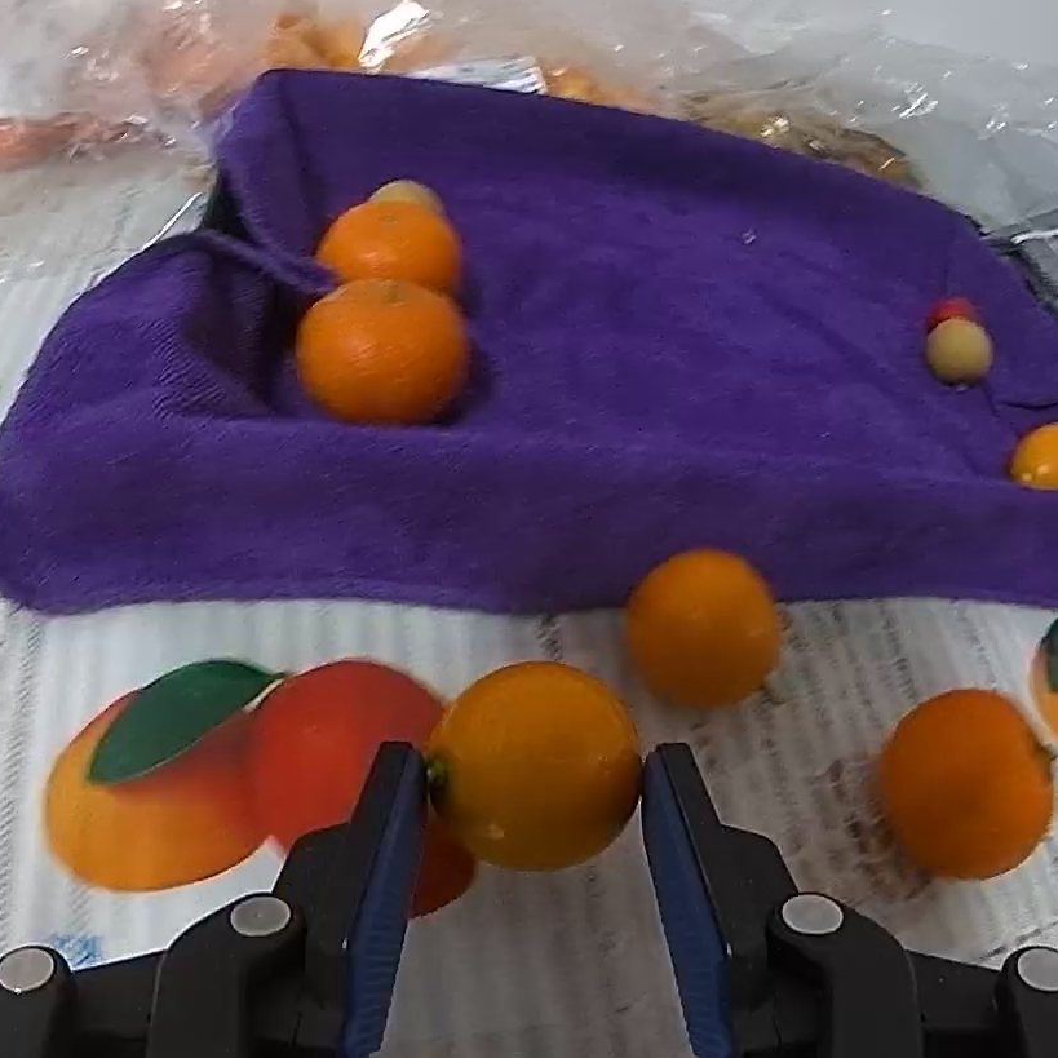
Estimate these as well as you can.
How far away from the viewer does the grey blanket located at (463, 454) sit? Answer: No grey blanket in view, so I can't say.
Give the pixel coordinates of an orange. Answer: (534, 766)
Give the pixel coordinates of the purple towel. Answer: (676, 392)
